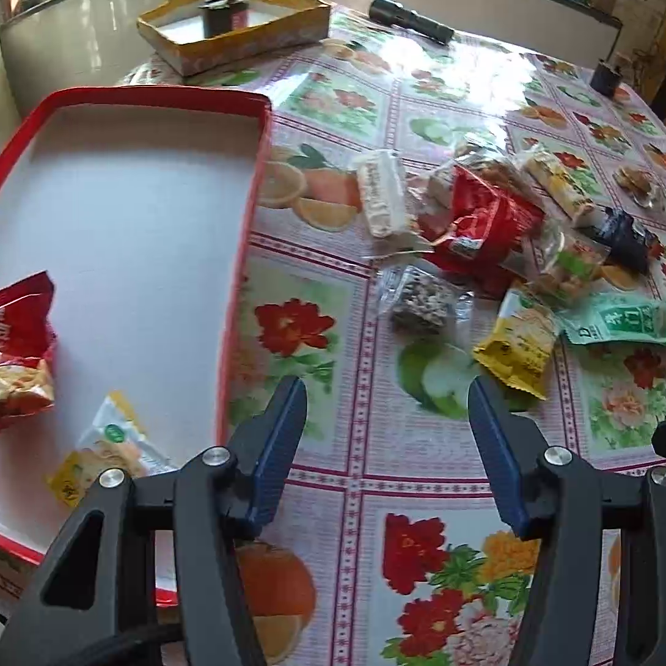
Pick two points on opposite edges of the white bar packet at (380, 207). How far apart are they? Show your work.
Physical span ≈ 2.9 cm
Edge pixels: (364, 213), (406, 198)
Span in the image = √((406 − 364)² + (213 − 198)²) = 45 px
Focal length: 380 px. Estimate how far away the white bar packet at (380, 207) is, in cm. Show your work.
Depth = focal length × physical span / span in the image = 380 × 2.9 / 45 = 24.5 cm
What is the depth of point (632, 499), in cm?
6.1
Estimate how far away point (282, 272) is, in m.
0.21
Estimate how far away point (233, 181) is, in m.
0.21
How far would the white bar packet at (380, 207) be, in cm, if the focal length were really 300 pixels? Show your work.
Depth = focal length × physical span / span in the image = 300 × 2.9 / 45 = 19.3 cm
